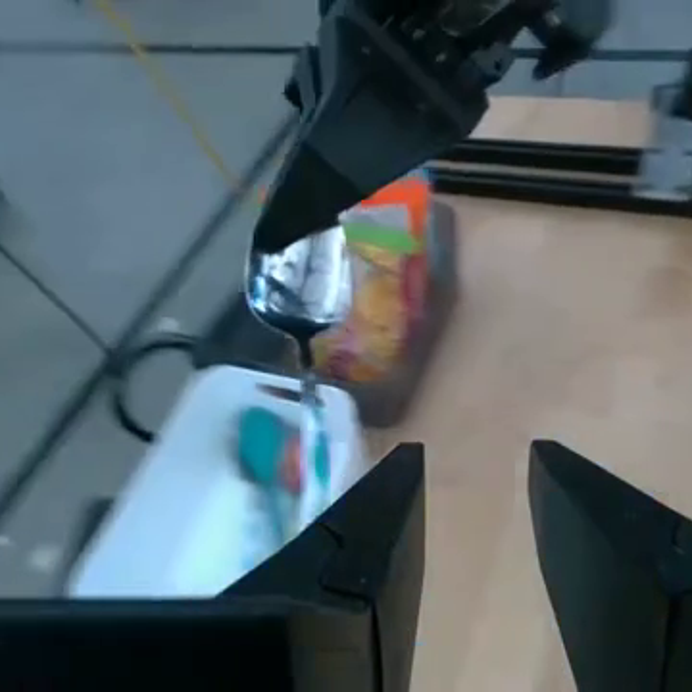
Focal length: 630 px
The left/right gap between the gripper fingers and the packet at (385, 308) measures 1.3 in left.
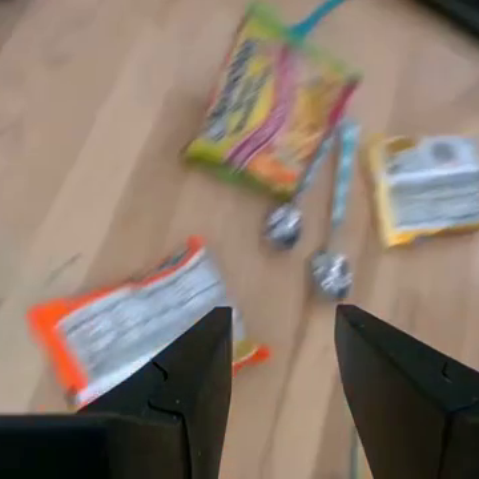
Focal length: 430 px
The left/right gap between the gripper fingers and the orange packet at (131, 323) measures 3.6 in left.
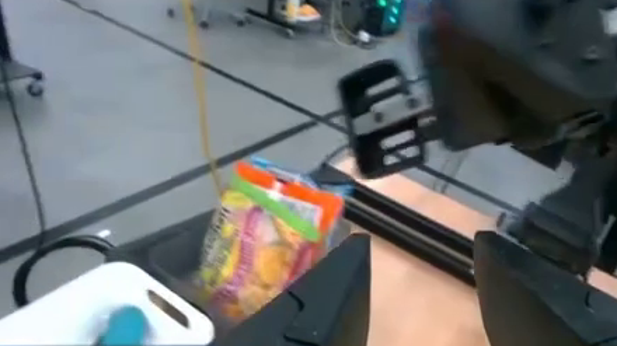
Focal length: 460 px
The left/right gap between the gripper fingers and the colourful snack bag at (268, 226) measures 4.8 in left.
